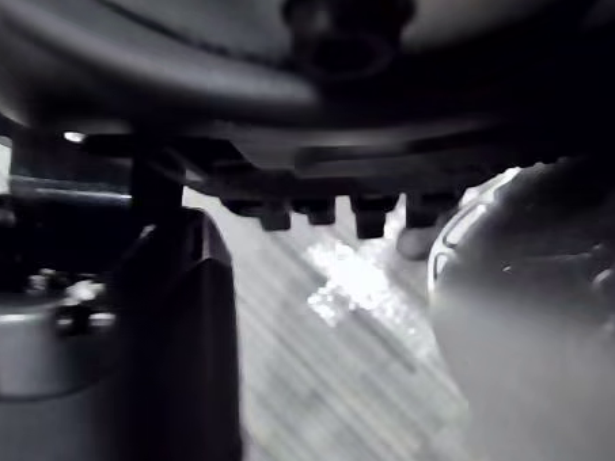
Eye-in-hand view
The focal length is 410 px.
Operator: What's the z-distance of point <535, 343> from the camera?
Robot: 8.5 centimeters.
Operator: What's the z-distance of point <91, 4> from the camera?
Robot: 4.8 centimeters.
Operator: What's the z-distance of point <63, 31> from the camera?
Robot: 4.9 centimeters.
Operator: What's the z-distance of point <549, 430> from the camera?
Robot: 8.6 centimeters.
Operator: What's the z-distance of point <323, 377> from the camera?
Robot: 63.9 centimeters.
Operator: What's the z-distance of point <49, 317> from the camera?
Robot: 4.9 centimeters.
